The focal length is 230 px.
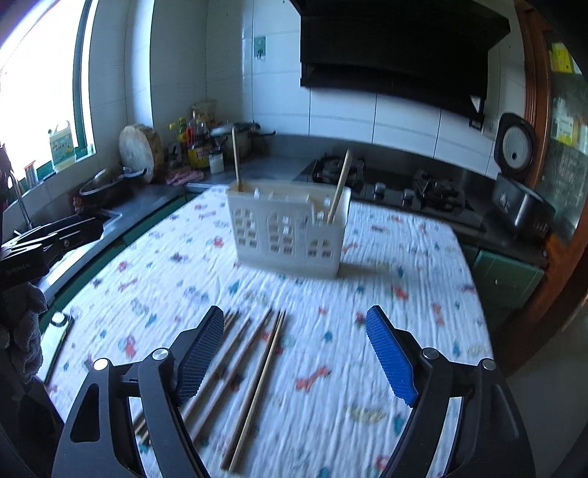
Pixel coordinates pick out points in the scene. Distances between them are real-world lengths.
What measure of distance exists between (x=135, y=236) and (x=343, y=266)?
70.1 cm

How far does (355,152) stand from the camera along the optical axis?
3.357 feet

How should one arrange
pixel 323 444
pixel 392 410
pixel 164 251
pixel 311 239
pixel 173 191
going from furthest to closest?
pixel 173 191 > pixel 164 251 > pixel 311 239 > pixel 392 410 > pixel 323 444

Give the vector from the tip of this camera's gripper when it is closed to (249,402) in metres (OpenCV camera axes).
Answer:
(-0.051, 0.139, 0.087)

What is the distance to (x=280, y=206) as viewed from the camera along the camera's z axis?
32.0cm

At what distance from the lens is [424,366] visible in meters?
0.07

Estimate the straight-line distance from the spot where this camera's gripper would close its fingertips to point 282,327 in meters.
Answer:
0.19

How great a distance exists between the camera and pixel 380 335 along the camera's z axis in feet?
0.32

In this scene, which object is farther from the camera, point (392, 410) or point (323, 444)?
point (392, 410)

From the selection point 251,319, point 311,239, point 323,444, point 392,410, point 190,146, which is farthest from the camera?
point 190,146

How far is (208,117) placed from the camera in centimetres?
109.7

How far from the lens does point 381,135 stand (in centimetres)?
94.8

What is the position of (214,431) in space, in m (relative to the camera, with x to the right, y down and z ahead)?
(-0.088, 0.202, 0.182)

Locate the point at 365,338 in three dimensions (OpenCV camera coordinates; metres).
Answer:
(0.101, 0.123, 0.291)

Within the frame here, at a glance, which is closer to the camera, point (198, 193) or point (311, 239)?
point (311, 239)

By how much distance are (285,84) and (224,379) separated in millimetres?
1231

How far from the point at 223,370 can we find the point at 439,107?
46.57 inches

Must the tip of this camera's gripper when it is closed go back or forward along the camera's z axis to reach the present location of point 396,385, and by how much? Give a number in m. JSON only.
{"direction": "back", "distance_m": 0.057}

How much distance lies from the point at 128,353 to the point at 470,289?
2.044ft

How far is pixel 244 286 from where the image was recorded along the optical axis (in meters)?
0.37

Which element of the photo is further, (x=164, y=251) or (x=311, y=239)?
(x=164, y=251)

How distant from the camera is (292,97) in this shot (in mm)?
973

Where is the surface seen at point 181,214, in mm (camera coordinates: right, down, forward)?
(-320, -105, 590)

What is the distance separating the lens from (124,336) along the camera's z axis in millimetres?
268

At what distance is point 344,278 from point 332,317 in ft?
0.29

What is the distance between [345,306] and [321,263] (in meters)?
0.08

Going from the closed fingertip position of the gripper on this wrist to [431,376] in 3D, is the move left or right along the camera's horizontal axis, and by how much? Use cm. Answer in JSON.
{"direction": "right", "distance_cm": 4.6}
